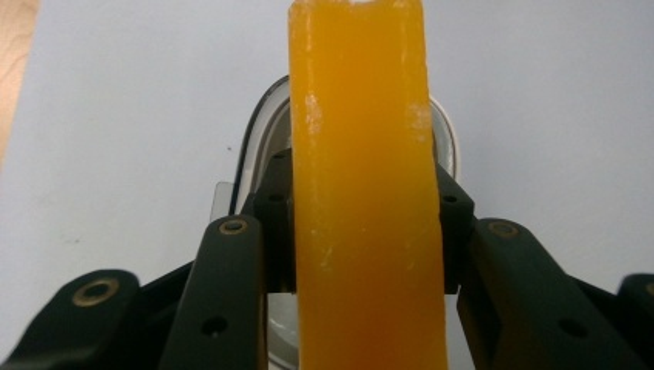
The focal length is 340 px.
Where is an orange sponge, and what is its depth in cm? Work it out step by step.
Position in the image: (363, 201)
Endpoints: (294, 187), (437, 182)
Apparent size = √((437 − 294)² + (187 − 182)²) = 143 px
True size ≈ 3.4 cm
Distance from the camera = focal length × true size / apparent size = 340 × 3.4 / 143 = 8.1 cm
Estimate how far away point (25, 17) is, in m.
0.22
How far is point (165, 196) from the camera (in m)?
0.19
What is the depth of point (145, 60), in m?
0.20
